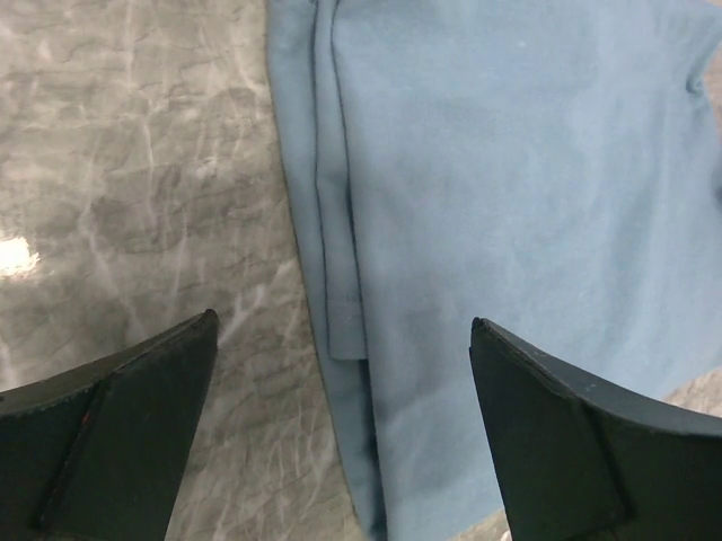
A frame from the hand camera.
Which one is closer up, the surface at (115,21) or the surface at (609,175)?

The surface at (115,21).

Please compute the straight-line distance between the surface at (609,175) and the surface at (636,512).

23.3 cm.

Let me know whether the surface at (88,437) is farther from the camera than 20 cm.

Nope.

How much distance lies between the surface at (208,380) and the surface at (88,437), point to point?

6.3 cm.

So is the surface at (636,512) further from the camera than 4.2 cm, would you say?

Yep.

